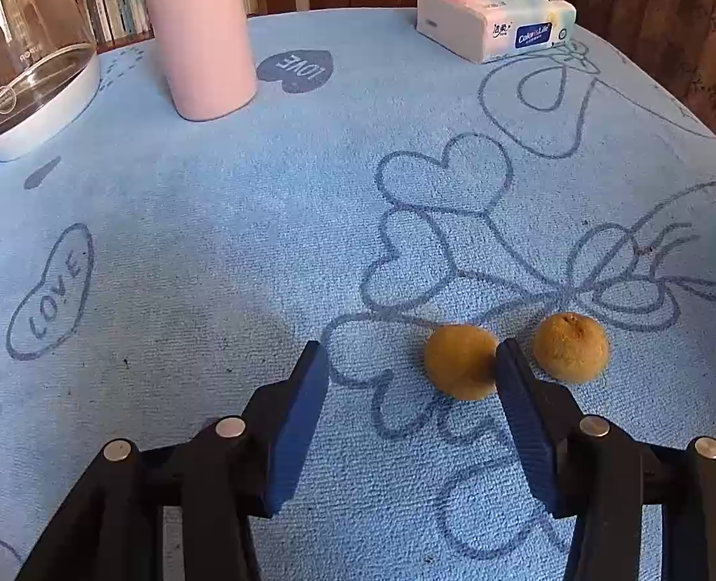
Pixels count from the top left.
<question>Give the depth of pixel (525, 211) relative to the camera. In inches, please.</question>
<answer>7.1 in.</answer>
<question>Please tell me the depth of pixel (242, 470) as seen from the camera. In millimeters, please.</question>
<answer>74 mm.</answer>
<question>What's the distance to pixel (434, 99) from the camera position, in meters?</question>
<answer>0.238 m.</answer>
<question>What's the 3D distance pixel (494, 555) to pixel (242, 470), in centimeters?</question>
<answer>8.7 cm.</answer>
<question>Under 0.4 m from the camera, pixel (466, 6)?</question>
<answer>Yep.</answer>
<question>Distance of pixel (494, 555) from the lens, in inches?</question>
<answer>4.1 in.</answer>
